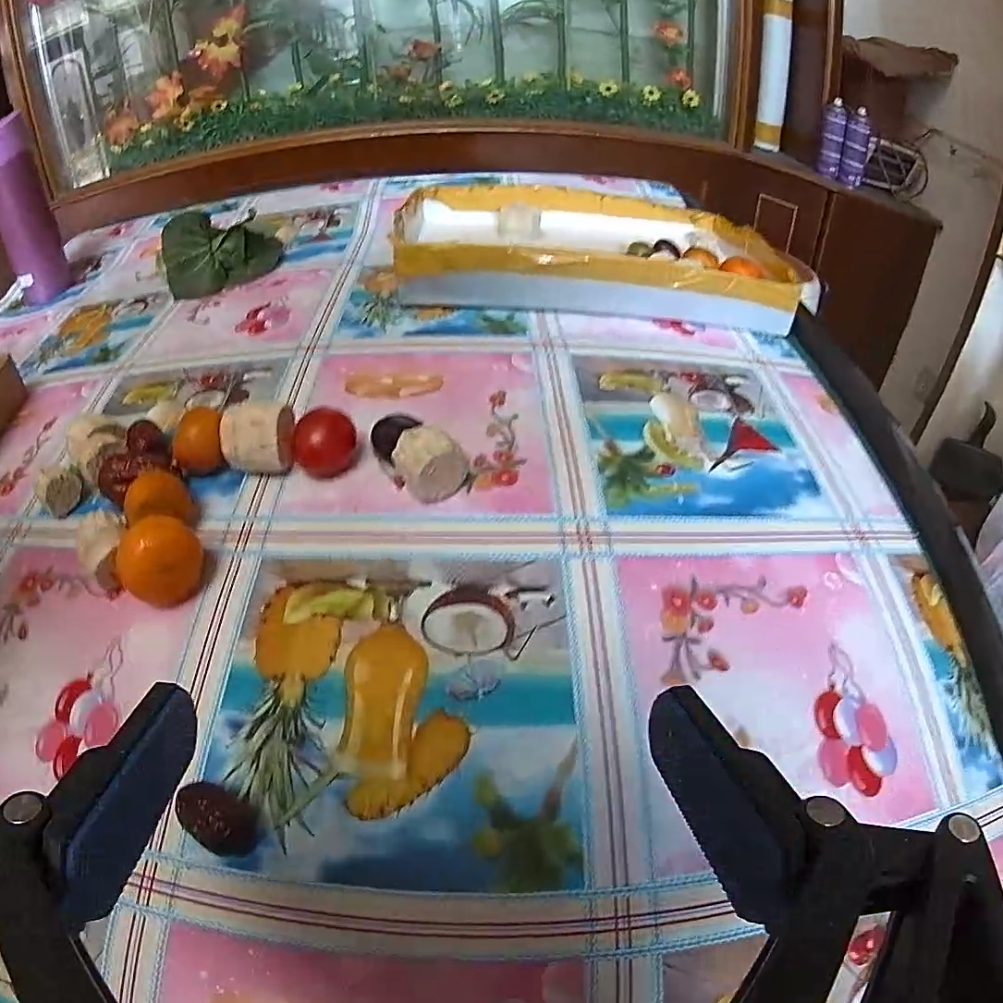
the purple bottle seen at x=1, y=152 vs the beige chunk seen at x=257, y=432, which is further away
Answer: purple bottle
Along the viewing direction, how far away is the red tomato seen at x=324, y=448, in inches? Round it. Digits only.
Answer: 10
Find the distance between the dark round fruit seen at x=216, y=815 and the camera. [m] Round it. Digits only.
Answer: 0.15
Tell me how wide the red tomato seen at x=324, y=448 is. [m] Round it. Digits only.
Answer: 0.03
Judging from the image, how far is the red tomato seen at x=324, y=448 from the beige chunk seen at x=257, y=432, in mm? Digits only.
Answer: 32
